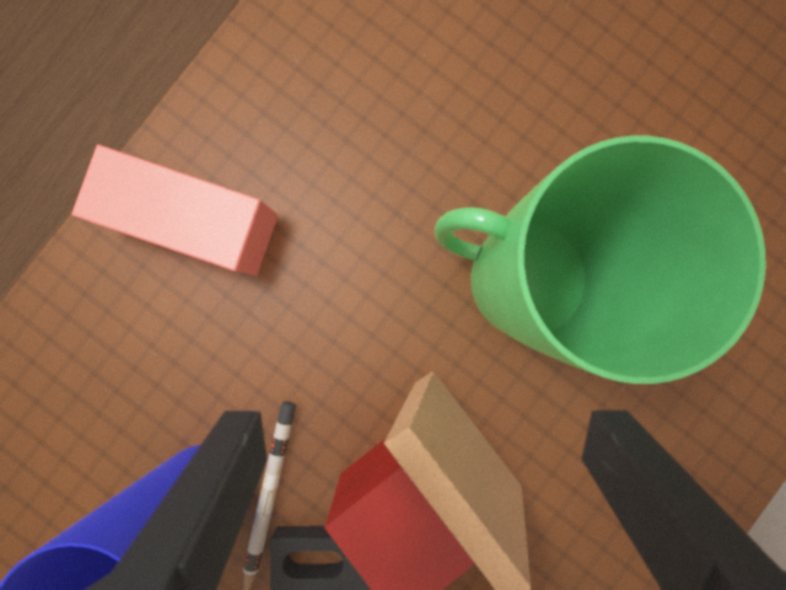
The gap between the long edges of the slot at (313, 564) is 1.8cm.
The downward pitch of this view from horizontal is 88°.
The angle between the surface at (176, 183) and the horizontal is 0°.
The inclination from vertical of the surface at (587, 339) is 4°.
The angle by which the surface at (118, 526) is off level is 90°.
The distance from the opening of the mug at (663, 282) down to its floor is 12.5cm.
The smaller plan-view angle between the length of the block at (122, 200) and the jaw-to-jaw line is 19°.
